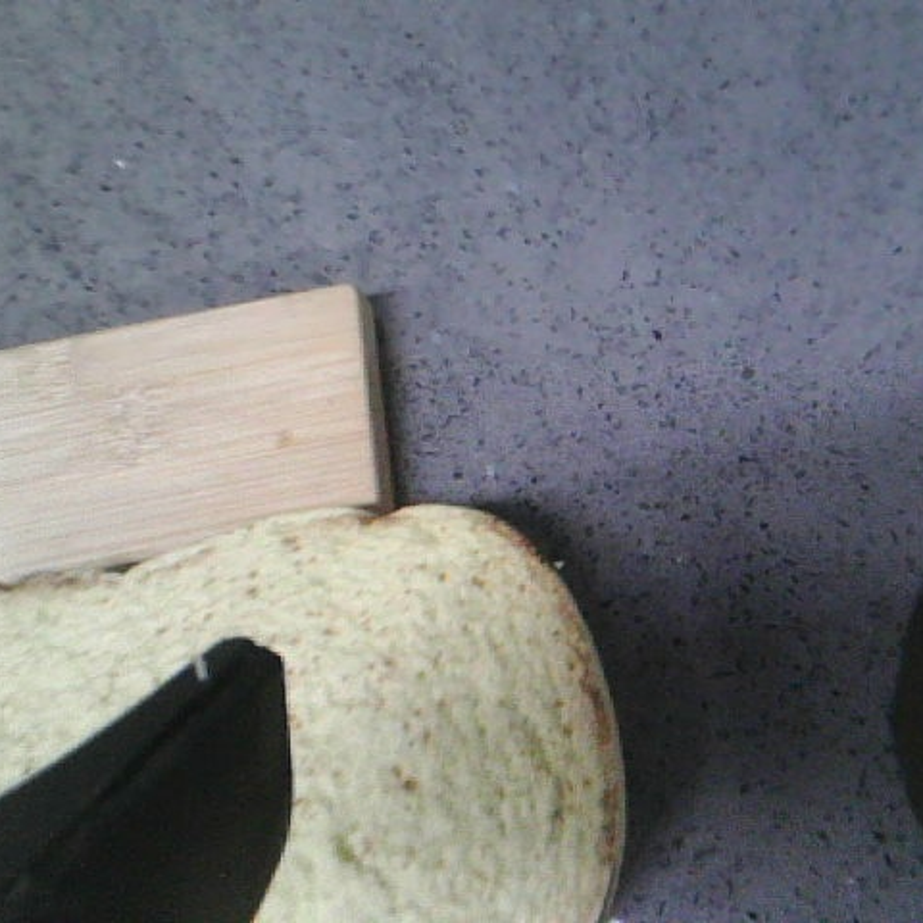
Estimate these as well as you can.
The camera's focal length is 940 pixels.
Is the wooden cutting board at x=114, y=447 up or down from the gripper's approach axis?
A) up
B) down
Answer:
B)
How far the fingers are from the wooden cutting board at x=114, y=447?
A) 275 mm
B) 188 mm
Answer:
B)
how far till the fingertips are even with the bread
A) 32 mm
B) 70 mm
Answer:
B)
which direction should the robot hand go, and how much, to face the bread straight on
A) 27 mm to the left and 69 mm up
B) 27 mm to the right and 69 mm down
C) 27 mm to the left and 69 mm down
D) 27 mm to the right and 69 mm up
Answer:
C)
